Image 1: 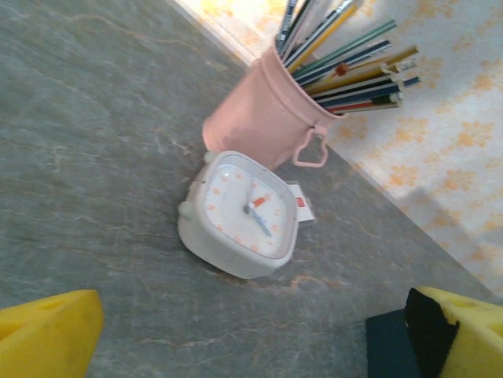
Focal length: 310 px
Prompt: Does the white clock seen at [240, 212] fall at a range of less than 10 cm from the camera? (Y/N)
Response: N

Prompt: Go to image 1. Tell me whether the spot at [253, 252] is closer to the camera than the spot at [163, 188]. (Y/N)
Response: Y

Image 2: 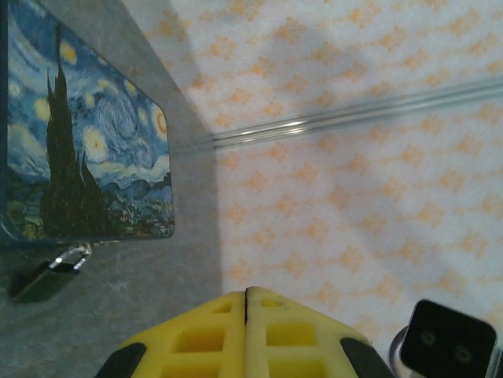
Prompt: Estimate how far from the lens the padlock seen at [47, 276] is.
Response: 20.3 cm

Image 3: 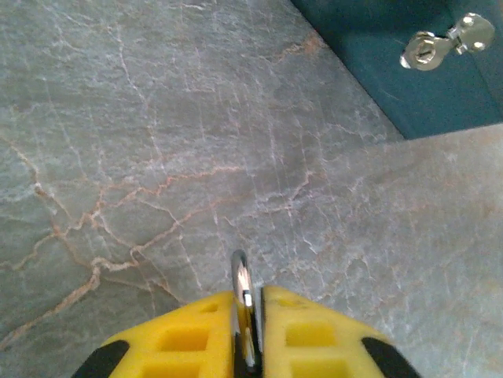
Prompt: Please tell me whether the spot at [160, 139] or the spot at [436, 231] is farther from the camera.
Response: The spot at [436, 231]

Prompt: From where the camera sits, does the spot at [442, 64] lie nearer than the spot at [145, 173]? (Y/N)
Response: N

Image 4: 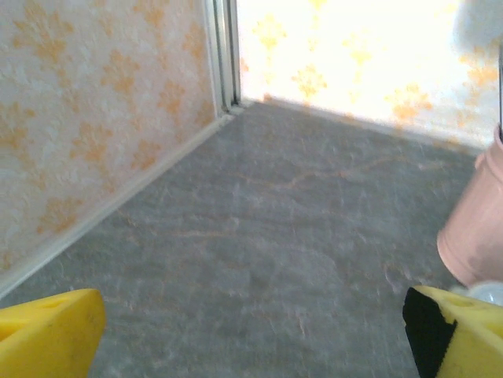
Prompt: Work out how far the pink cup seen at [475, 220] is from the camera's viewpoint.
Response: 22.9 cm

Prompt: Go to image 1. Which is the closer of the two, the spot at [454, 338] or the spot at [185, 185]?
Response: The spot at [454, 338]

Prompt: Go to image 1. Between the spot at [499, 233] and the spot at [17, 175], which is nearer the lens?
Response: The spot at [17, 175]

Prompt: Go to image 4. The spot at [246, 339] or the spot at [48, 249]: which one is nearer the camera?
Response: The spot at [246, 339]

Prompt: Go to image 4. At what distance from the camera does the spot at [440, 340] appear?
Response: 7.6 cm

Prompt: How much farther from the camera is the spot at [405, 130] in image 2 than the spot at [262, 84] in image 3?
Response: 59.2 cm

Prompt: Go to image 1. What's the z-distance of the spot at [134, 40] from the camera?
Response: 32.7 cm

